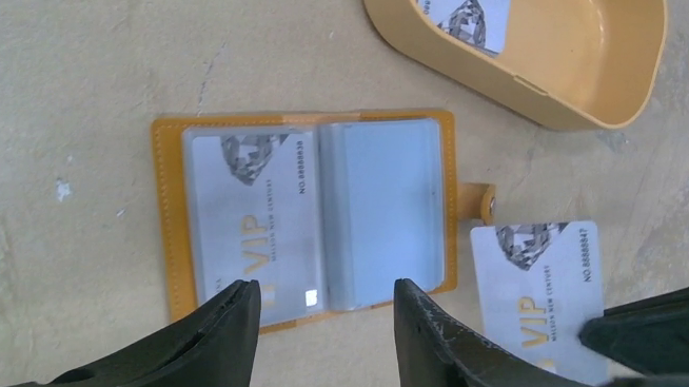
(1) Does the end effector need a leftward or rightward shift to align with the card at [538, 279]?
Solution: right
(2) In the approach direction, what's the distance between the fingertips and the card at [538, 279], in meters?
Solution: ~0.032 m
